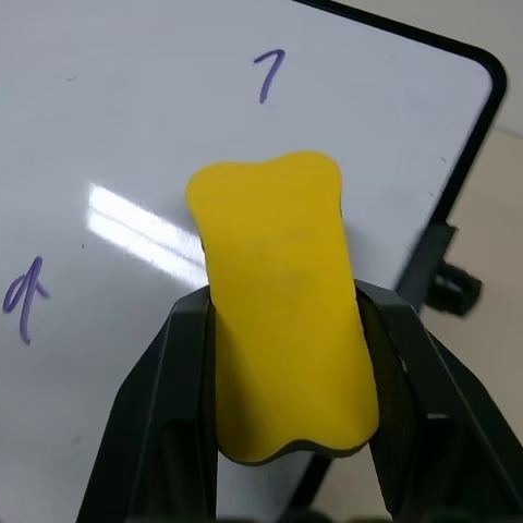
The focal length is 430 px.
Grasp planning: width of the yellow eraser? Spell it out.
three centimetres

